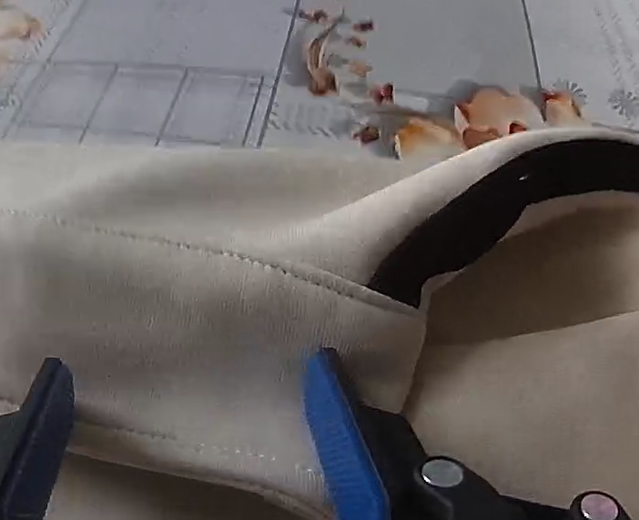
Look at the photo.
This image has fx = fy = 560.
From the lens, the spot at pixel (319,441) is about 4 inches away.
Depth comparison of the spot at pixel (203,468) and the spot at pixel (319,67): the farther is the spot at pixel (319,67).
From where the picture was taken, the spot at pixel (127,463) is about 4 inches away.
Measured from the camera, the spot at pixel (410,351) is 5 inches away.
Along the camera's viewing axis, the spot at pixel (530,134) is 5 inches out.
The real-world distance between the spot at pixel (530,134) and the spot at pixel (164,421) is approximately 4 inches.
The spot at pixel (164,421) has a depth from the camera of 4 inches.
